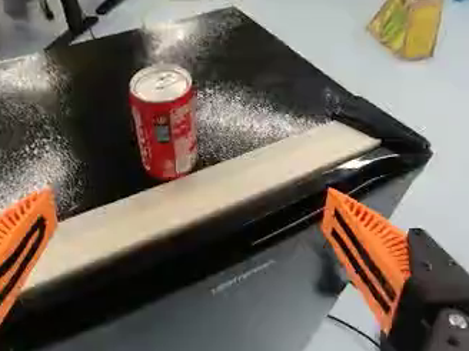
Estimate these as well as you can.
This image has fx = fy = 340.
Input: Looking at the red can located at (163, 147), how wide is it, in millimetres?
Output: about 55 millimetres
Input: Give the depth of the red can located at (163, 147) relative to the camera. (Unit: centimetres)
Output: about 31.4 centimetres
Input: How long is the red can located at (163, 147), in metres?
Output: about 0.116 metres
